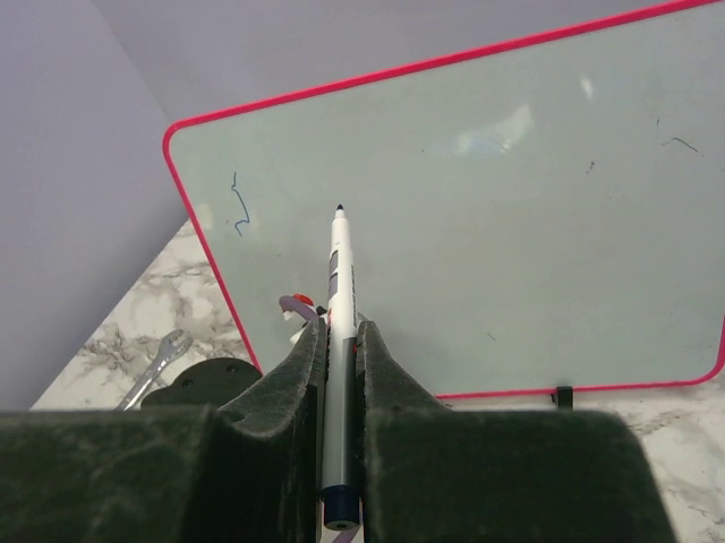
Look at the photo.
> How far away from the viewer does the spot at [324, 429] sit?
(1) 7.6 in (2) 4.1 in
2
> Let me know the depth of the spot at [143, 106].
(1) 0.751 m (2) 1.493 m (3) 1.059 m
1
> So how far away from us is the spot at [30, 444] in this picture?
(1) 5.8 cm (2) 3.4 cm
2
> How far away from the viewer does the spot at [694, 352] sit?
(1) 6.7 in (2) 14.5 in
2
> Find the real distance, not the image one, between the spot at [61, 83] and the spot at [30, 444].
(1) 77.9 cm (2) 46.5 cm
1
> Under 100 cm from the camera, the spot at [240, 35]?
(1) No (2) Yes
2
